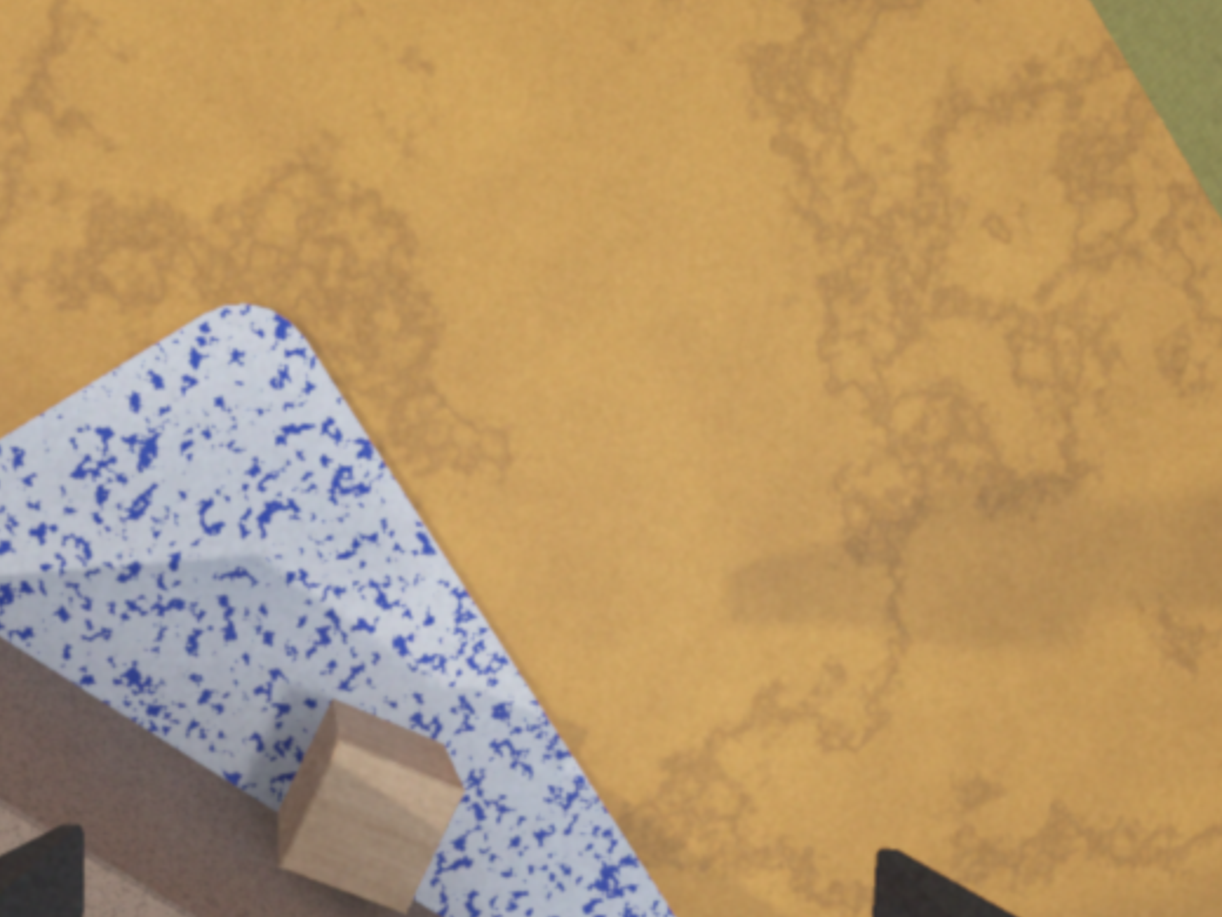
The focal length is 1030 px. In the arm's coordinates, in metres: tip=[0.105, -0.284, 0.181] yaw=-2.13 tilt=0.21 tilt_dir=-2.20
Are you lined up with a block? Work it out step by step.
Block: at (367, 807)
Where the gripper would land: (380, 638)
Gap right in the image ≈ -0.006 m
Gap up in the image ≈ -0.032 m
Image right, in the arm's axes = (cos(yaw), sin(yaw)) = (cos(-2.13), sin(-2.13)) = (-0.531, -0.848)
Image up, in the arm's axes = (-sin(yaw), cos(yaw)) = (0.848, -0.531)
Move = gap right · image right + gap up · image up = -0.006 · (-0.531, -0.848) + (-0.032) · (0.848, -0.531) = (-0.024, 0.022) m
Target = tip + move = (0.105, -0.284) + (-0.024, 0.022) = (0.081, -0.262) m
Length of the move = √((-0.024)² + 0.022²) = 0.033 m
Lined up (within 0.02 m)? 0.033 ≥ 0.02, so no
